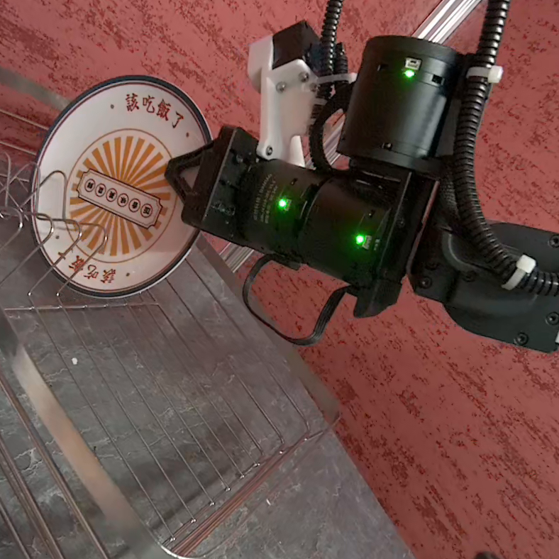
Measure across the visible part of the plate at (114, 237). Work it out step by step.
Physical size ≈ 17.9 cm
Opposite edges: (105, 296), (132, 76)
Size in the image = √((132 − 105)² + (296 − 76)²) = 222 px
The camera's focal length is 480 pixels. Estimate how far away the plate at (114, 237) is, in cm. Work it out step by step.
Distance from the camera = focal length × physical size / size in the image = 480 × 17.9 / 222 = 38.7 cm
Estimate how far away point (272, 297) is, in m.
0.930
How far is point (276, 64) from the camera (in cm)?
32.9
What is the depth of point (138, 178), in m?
0.421
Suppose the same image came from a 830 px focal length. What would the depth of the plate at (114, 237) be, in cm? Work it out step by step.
Distance from the camera = focal length × physical size / size in the image = 830 × 17.9 / 222 = 66.9 cm
